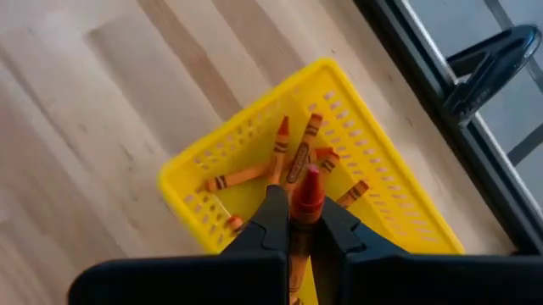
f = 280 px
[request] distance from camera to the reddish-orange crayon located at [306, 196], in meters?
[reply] About 0.077 m from the camera.
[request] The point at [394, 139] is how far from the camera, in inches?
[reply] Estimated at 8.7 in.
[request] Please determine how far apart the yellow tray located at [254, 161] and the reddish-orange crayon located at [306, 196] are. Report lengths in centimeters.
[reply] Close to 12.0 cm.
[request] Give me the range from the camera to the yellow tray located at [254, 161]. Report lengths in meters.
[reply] It's roughly 0.195 m from the lens.
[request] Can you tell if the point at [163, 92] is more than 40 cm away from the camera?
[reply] no
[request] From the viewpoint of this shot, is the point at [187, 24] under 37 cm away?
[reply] yes
